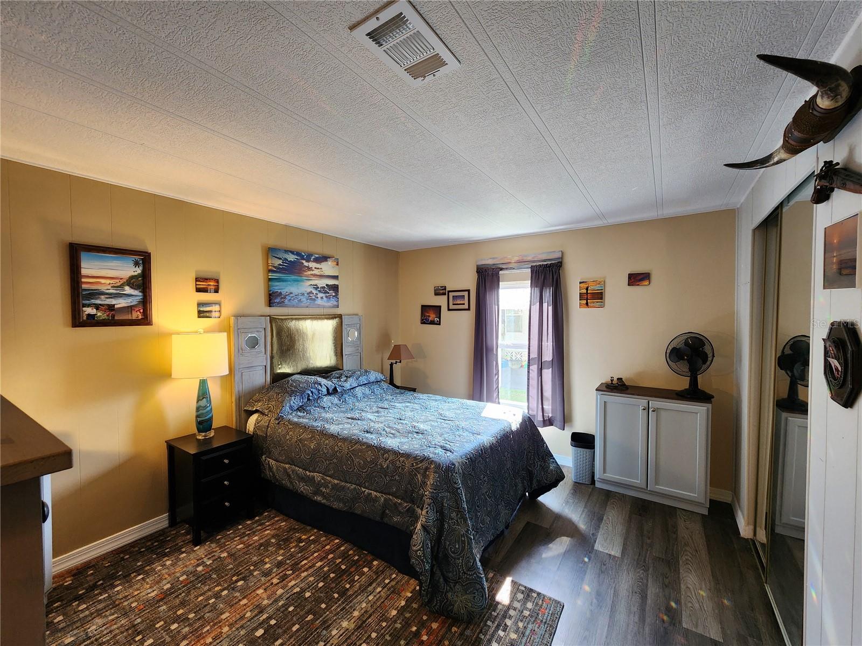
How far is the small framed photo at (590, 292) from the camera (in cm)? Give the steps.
Edge pixels: (591, 279), (591, 308)
Real span ≈ 30.1 cm
Span in the image = 308 − 279 = 29 px
Focal length ≈ 350 px
Depth = focal length × real span / span in the image = 350 × 30.1 / 29 = 363.3 cm
